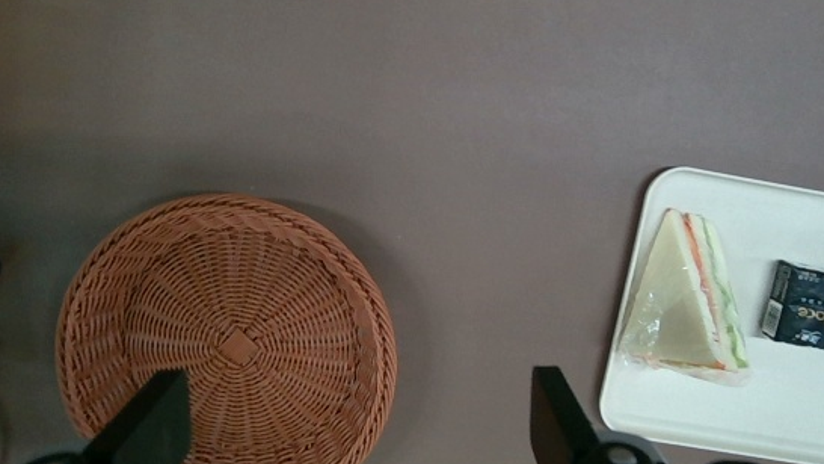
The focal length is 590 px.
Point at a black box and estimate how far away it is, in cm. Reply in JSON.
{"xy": [805, 296], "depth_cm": 53.3}
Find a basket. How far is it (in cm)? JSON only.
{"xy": [228, 289], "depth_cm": 53.3}
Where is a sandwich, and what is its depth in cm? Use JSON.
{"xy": [684, 322], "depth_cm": 49.0}
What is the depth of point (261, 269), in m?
0.531
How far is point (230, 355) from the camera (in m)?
0.542
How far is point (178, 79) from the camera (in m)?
0.525
